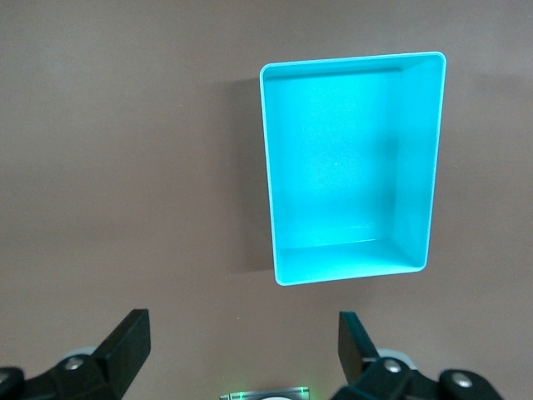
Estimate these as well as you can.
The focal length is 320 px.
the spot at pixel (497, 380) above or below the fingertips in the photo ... below
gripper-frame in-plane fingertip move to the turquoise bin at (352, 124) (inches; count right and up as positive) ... (6, 6)
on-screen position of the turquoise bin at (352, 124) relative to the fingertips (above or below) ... above
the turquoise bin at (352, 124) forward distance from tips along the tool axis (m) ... 0.38
